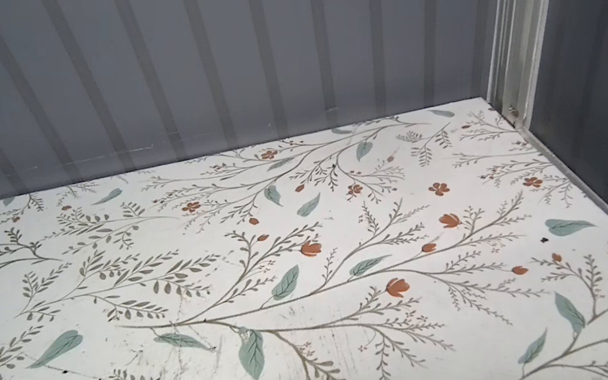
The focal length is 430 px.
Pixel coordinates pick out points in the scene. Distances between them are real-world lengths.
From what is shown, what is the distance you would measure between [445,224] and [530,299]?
8.4 centimetres

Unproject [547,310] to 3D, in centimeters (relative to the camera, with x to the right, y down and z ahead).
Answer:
(14.4, 6.7, 23.2)

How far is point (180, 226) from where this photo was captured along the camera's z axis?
1.209ft

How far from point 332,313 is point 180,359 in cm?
9.5

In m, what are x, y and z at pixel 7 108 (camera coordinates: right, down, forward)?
(-0.276, -0.068, 0.459)

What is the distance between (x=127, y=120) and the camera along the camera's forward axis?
0.474m

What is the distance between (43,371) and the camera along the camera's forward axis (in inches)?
10.78

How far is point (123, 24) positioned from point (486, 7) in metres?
0.348

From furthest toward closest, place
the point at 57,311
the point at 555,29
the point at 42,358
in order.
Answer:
the point at 555,29, the point at 57,311, the point at 42,358

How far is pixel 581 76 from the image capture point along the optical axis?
370 millimetres

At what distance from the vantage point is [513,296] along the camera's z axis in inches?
9.67

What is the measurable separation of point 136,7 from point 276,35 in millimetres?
123

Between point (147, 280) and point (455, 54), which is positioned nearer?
point (147, 280)

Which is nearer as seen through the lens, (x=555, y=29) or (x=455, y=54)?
(x=555, y=29)

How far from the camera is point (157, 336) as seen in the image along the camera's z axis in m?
0.278

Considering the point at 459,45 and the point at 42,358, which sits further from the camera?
the point at 459,45

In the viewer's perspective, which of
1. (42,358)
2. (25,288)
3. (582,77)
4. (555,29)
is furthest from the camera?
(555,29)

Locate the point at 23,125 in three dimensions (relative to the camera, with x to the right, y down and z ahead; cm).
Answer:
(-26.9, -5.5, 46.8)

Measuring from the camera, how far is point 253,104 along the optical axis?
0.476 metres

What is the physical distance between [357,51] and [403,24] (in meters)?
0.053

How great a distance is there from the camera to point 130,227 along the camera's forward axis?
38.2 centimetres

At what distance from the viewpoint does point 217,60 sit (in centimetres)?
45.2

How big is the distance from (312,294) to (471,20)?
12.99 inches
